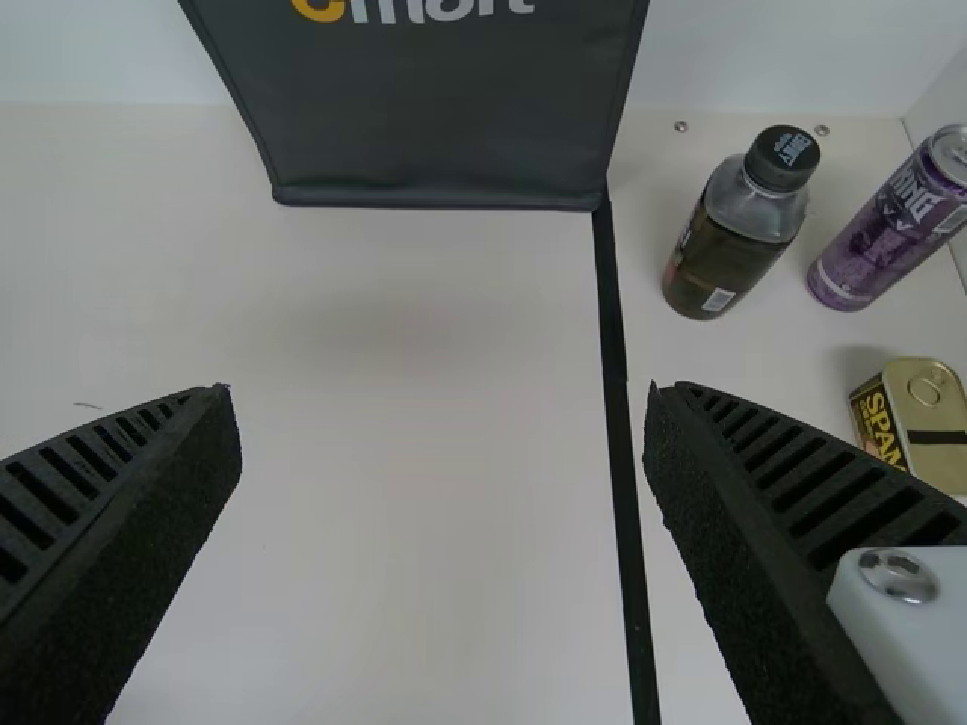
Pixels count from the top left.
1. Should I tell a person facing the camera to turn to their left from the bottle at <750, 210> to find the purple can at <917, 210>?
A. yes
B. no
A. yes
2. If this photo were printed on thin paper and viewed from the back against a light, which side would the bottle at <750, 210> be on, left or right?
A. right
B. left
B. left
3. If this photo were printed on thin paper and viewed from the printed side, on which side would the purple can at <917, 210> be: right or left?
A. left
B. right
B. right
